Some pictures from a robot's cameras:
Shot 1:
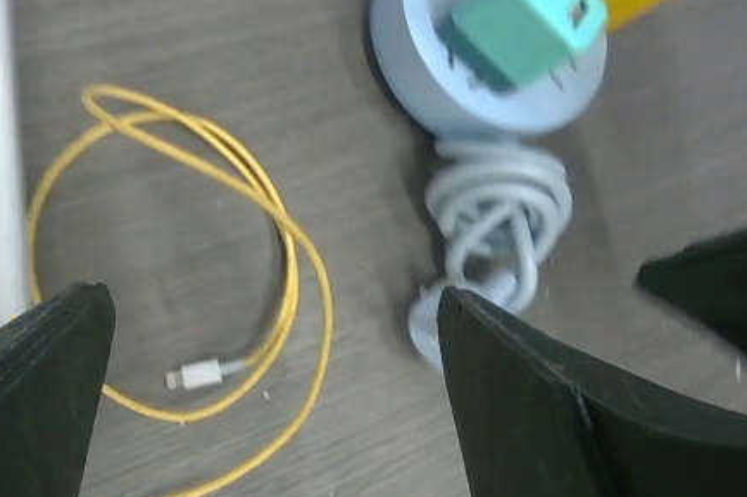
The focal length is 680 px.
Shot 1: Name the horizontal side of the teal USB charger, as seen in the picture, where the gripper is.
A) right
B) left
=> B)
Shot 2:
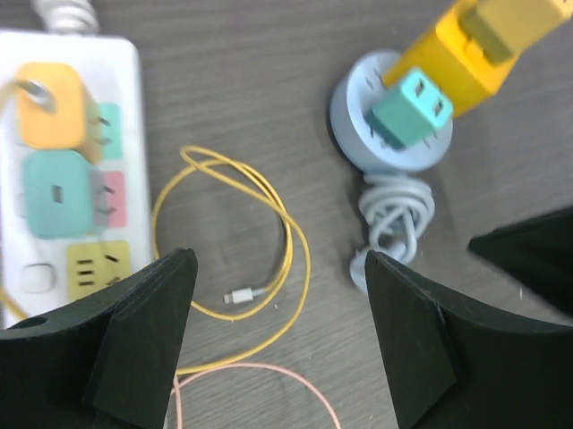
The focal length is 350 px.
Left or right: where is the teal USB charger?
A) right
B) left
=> A)
